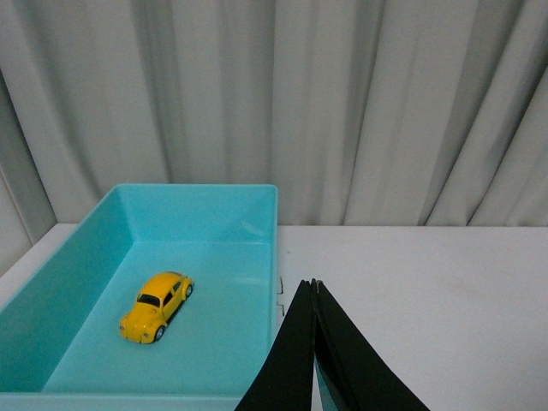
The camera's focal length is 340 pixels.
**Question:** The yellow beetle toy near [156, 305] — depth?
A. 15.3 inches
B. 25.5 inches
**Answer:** A. 15.3 inches

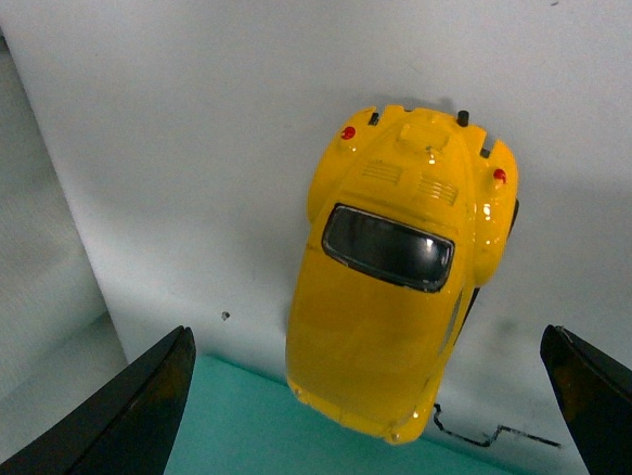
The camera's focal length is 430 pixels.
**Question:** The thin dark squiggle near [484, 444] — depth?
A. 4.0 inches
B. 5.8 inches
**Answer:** B. 5.8 inches

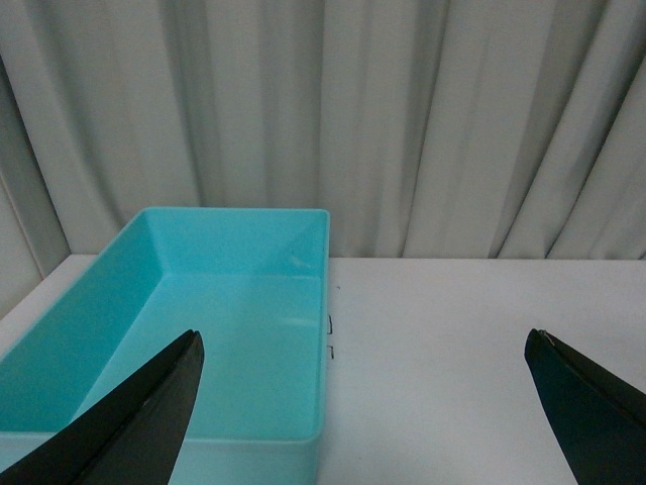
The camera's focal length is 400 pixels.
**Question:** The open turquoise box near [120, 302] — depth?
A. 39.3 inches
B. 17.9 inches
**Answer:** B. 17.9 inches

